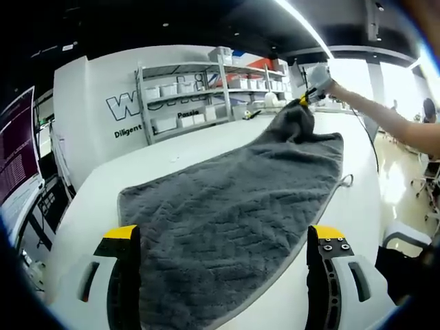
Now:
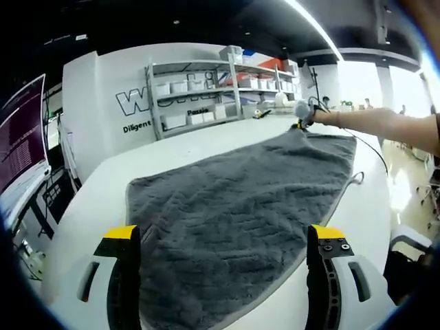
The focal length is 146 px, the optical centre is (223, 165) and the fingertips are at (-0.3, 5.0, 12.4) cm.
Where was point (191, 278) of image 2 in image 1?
[179, 286]
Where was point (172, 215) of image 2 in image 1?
[160, 225]
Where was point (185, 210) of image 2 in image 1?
[173, 220]
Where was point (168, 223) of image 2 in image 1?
[156, 233]
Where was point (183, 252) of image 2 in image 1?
[171, 262]
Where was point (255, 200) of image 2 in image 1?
[240, 209]
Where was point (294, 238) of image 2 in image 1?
[277, 246]
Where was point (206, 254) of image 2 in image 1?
[193, 263]
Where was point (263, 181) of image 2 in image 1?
[249, 188]
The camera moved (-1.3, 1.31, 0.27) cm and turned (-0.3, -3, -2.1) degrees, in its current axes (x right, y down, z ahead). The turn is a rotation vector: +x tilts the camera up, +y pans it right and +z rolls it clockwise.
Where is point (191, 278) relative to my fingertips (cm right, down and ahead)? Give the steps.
Match in image 1: (179, 286)
Lens distortion: too large to triangulate
Depth by eye ≈ 10.4 cm
Right of the camera ≈ -2.9 cm
Down from the camera ≈ 10.6 cm
Offset = (right, down, depth) − fingertips = (-2.9, 10.6, 10.4) − (-0.3, 5.0, 12.4) = (-2.6, 5.6, -2.0) cm
Would closing now pinch that exact spot? no
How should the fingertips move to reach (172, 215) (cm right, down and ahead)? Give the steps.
Match in image 1: (160, 225)
Lens distortion: too large to triangulate
Depth by eye ≈ 19.6 cm
Right of the camera ≈ -7.5 cm
Down from the camera ≈ 7.4 cm
Offset = (right, down, depth) − fingertips = (-7.5, 7.4, 19.6) − (-0.3, 5.0, 12.4) = (-7.2, 2.4, 7.2) cm
Would closing now pinch that exact spot? no
